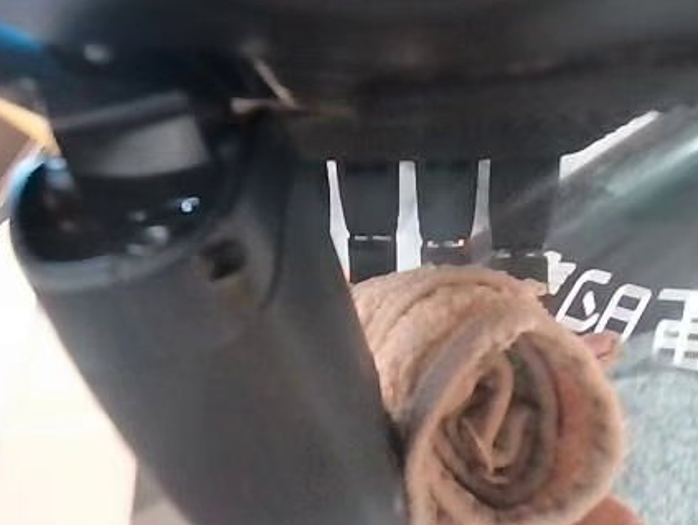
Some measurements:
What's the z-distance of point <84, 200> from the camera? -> Point <84, 200> appears at a camera distance of 62 mm.
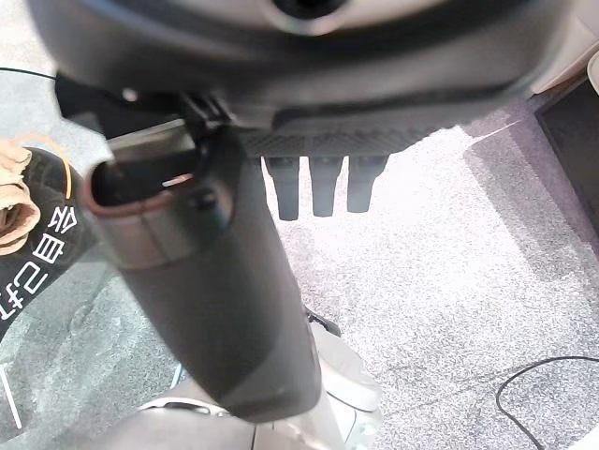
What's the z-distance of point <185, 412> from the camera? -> Point <185, 412> appears at a camera distance of 117 mm.
